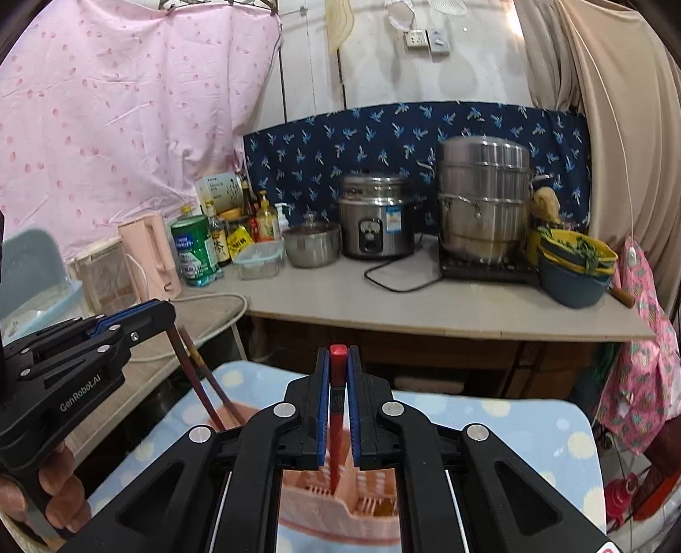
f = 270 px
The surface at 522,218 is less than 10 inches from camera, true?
No.
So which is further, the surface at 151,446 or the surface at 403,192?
Of the surface at 151,446 and the surface at 403,192, the camera is farther from the surface at 403,192.
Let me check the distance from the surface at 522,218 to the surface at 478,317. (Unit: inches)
The direct distance between the surface at 522,218 and the surface at 478,317 works out to 12.3 inches.
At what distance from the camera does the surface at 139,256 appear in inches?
In camera coordinates, the surface at 139,256 has a depth of 21.7 inches.
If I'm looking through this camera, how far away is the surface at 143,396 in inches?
The distance between the lens and the surface at 143,396 is 13.3 inches.
